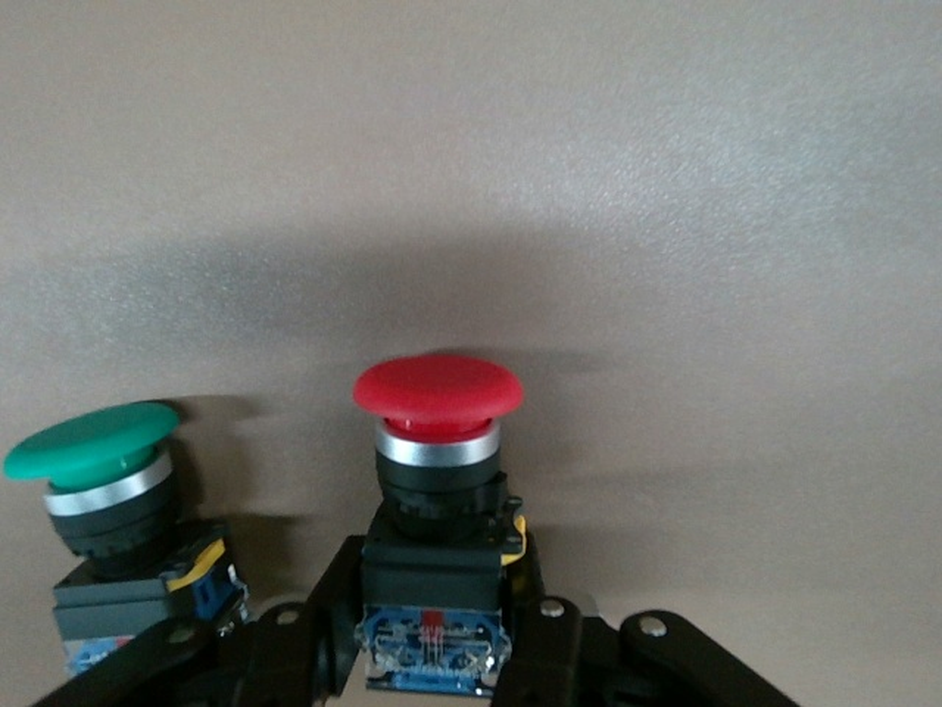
Q: If you cut the photo vertically between the green button seen at 99,448 and the red button seen at 439,398, would the red button seen at 439,398 be on the left-hand piece?
[A] no
[B] yes
A: [A] no
Q: Assuming x increases rightward, does the green button seen at 99,448 have a larger x-coordinate than the image's centre pixel?
[A] no
[B] yes
A: [A] no
